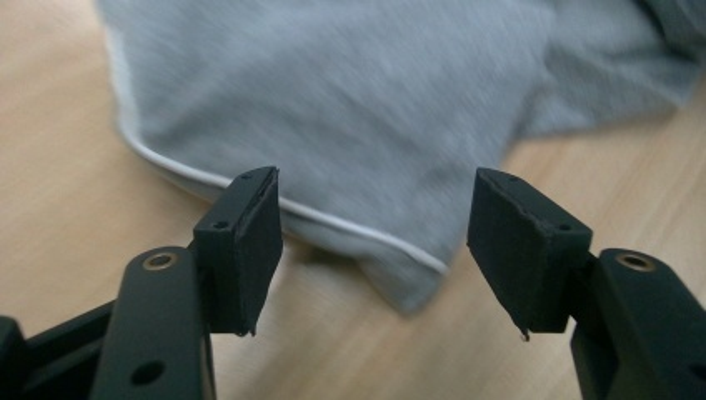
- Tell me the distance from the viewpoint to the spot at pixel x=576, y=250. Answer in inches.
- about 2.8 inches
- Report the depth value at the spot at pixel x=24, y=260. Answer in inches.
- about 4.9 inches
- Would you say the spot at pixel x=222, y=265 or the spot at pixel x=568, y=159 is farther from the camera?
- the spot at pixel x=568, y=159
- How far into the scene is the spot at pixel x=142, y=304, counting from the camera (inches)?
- about 2.4 inches
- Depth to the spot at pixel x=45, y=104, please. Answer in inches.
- about 5.8 inches
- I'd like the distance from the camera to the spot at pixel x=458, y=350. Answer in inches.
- about 4.7 inches
